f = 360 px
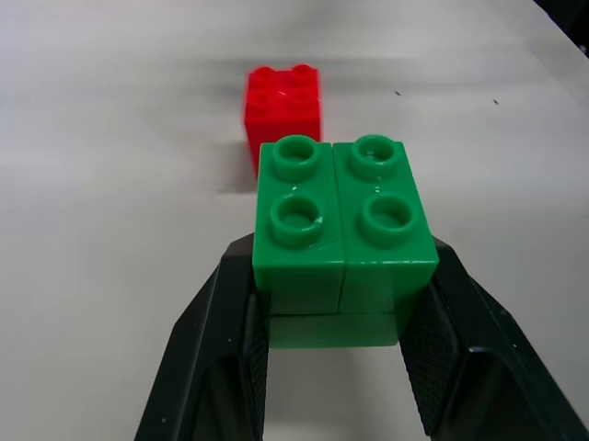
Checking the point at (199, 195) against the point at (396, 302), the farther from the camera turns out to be the point at (199, 195).
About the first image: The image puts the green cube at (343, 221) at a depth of 7.1 centimeters.
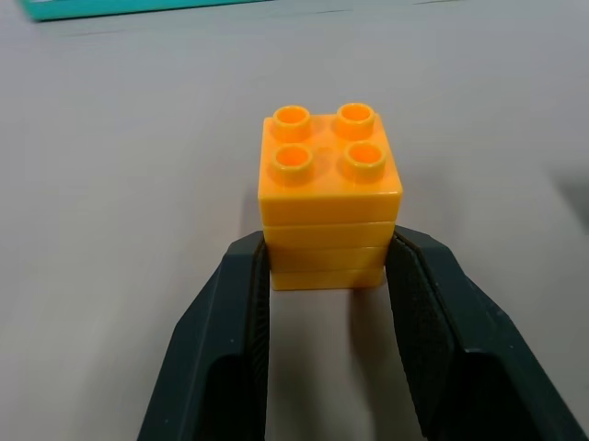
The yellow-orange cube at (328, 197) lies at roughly 7.8 centimeters from the camera.
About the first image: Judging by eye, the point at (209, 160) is 17.0 centimeters from the camera.
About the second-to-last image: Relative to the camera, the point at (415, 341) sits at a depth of 7.6 centimeters.
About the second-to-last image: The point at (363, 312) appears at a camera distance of 7.7 centimeters.
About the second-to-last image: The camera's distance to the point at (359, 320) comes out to 7.9 centimeters.
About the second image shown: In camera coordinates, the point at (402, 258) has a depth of 8.5 centimeters.
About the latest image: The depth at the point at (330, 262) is 9.5 centimeters.
